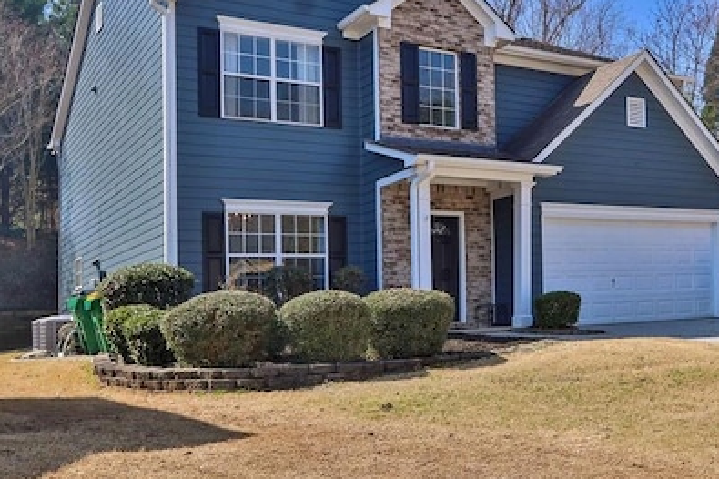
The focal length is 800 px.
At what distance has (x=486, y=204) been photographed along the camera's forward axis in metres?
15.6

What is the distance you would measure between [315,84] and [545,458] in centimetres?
1017

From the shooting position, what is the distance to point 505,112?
16.5 m

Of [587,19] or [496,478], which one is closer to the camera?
[496,478]

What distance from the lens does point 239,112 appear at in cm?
1397

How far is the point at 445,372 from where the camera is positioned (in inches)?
374

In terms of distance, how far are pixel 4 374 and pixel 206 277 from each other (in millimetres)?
3524

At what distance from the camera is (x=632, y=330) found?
13.6 metres

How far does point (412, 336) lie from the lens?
405 inches

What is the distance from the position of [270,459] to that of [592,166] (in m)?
11.5

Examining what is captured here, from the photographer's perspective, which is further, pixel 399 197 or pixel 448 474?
pixel 399 197

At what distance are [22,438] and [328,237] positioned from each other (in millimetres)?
8204

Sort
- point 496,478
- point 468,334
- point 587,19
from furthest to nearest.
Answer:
1. point 587,19
2. point 468,334
3. point 496,478

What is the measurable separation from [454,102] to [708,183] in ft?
20.2

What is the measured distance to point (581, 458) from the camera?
18.5ft

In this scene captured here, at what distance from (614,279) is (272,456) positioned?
37.8ft

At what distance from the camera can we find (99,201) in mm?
18824

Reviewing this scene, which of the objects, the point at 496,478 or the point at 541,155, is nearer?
the point at 496,478

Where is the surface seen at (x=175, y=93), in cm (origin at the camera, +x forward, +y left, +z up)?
(1337, 300, 239)

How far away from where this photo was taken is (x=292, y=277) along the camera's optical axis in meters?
13.4

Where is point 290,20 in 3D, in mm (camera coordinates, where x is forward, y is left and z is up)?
(14414, 1228, 3916)

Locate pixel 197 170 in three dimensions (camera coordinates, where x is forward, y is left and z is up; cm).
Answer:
(1351, 267, 115)

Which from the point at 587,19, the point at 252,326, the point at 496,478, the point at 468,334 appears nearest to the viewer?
the point at 496,478
